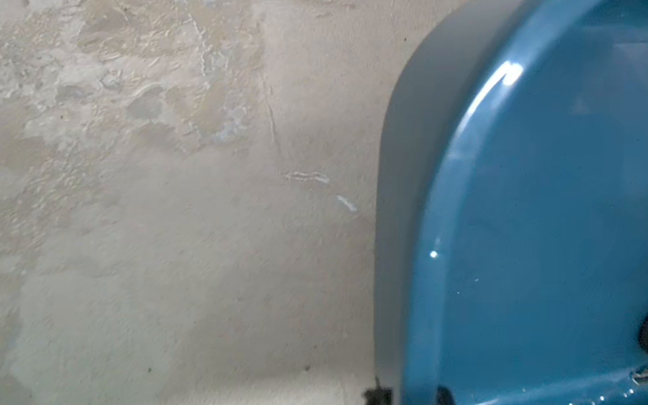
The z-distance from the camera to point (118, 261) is 18.0 cm.
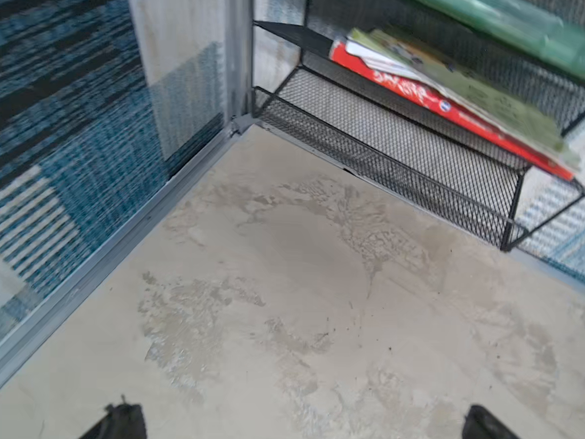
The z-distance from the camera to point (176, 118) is 45.2 cm.
